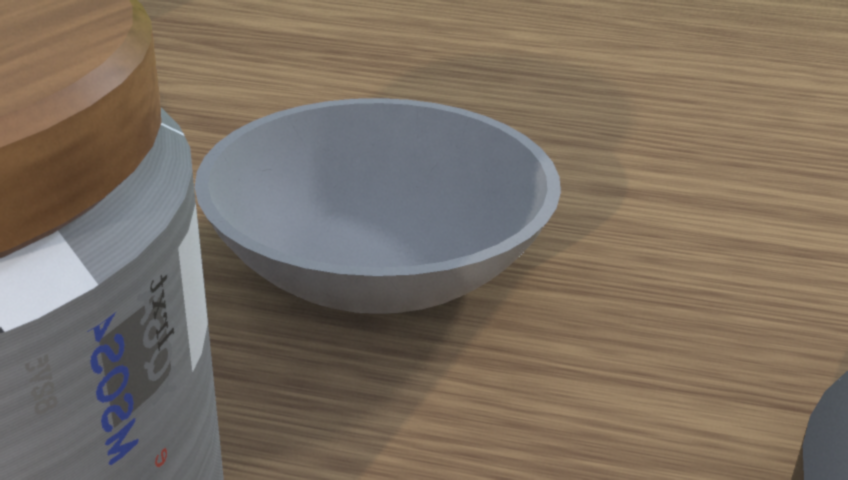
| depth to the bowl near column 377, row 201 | 27 cm. |
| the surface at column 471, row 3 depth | 41 cm. |
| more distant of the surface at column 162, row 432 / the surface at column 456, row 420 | The surface at column 456, row 420. |
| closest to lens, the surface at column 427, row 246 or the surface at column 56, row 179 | The surface at column 56, row 179. |
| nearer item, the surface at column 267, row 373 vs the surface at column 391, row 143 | The surface at column 267, row 373. |
